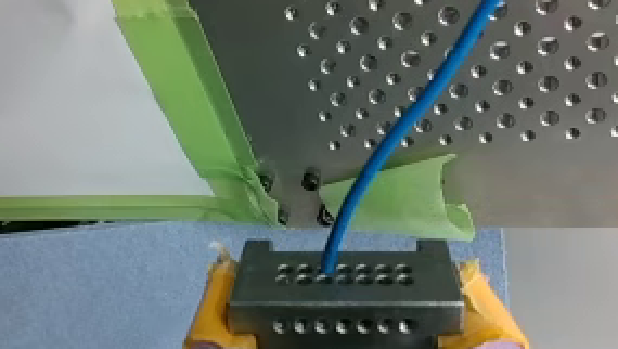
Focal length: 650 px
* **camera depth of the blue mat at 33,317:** 52.1 cm.
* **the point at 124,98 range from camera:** 37.3 cm.
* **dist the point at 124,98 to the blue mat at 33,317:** 24.3 cm.
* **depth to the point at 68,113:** 39.5 cm.
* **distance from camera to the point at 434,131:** 33.6 cm.
